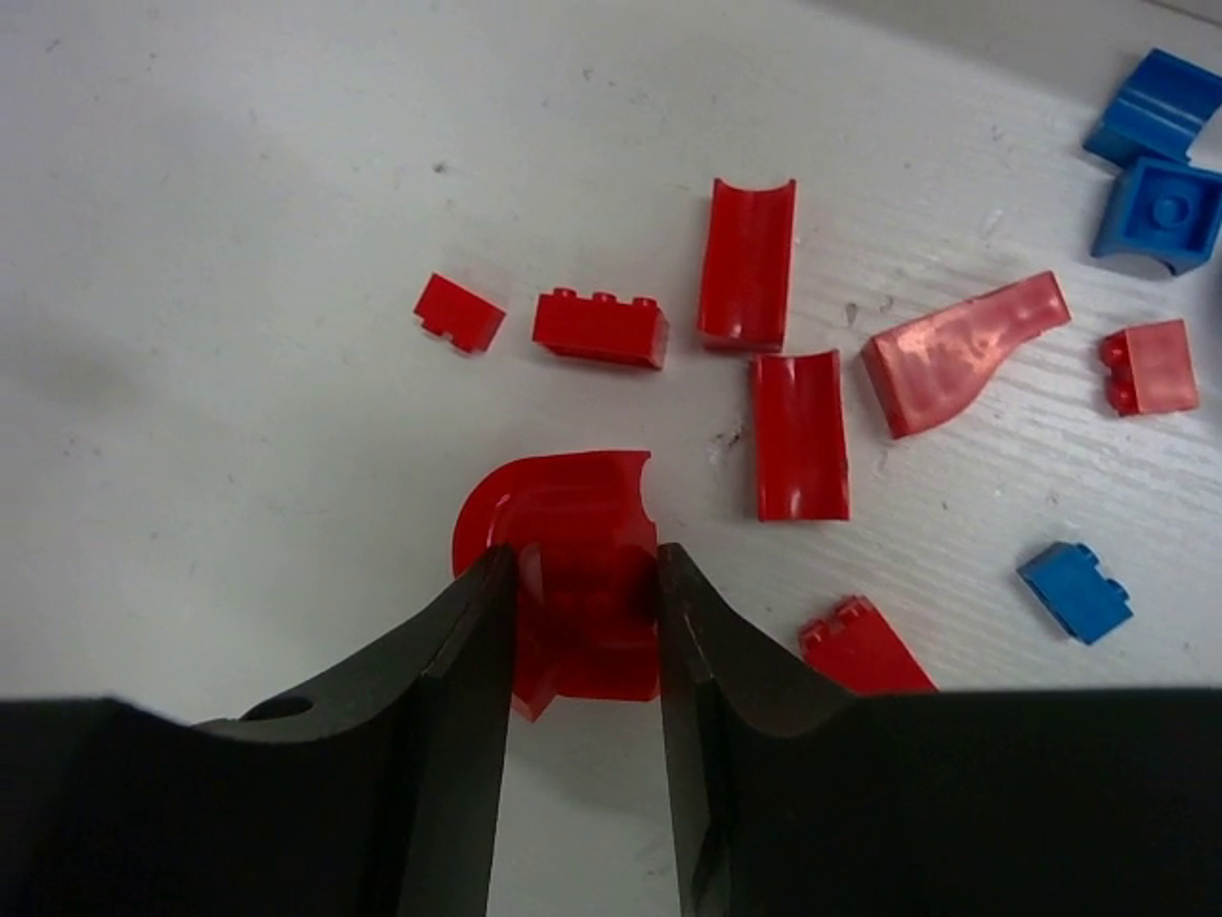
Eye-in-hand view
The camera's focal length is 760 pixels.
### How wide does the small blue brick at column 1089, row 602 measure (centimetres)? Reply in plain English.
The width across the small blue brick at column 1089, row 602 works out to 1.1 cm.

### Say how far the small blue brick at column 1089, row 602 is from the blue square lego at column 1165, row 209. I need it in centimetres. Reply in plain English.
The blue square lego at column 1165, row 209 lies at a distance from the small blue brick at column 1089, row 602 of about 7.1 cm.

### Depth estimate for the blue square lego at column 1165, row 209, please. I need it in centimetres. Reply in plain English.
Looking through the camera, the blue square lego at column 1165, row 209 is about 13.2 cm away.

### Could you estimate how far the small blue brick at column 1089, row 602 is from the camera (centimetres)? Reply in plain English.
From the viewpoint of this photo, the small blue brick at column 1089, row 602 is 13.3 cm away.

